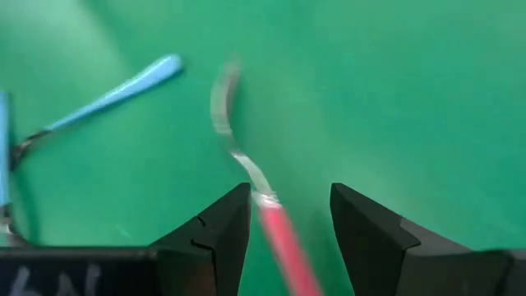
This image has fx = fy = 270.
**What vertical jog, in the end effector's frame, puts the fingertips in line with the red-handled fork seen at 276,226? Tell me briefly.**
About 2.4 centimeters down.

**How far in the gripper's pointing direction does the red-handled fork seen at 276,226 lie beyond the fingertips? Tell me briefly.**
Estimated 1.2 centimeters.

